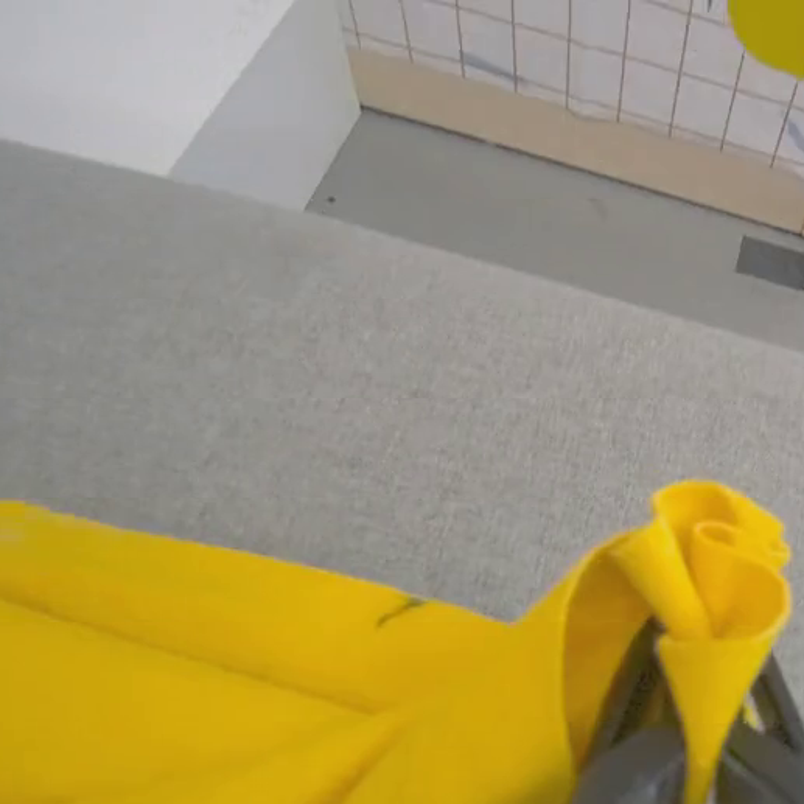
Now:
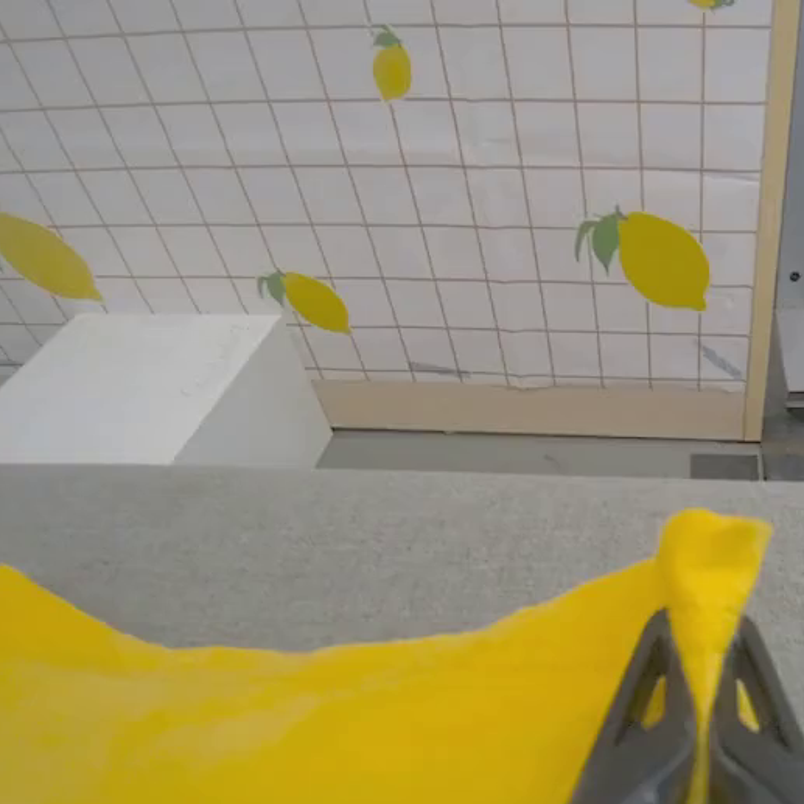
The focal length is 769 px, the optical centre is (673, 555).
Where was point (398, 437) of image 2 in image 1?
[434, 135]
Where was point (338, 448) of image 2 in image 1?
[365, 135]
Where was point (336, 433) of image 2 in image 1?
[364, 112]
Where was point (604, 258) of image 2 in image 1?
out of view
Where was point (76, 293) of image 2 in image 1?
out of view
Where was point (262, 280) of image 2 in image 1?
out of view
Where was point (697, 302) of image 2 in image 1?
[798, 69]
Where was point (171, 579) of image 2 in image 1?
[298, 371]
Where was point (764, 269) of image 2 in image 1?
out of view
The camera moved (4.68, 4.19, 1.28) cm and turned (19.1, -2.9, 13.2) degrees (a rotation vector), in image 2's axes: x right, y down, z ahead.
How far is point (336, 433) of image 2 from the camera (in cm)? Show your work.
Match in image 1: (364, 112)
Lens distortion: too large to triangulate
Depth ≈ 85.4 cm
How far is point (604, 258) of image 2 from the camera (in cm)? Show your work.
Match in image 1: out of view, so can't triangulate
Depth ≈ 68.5 cm
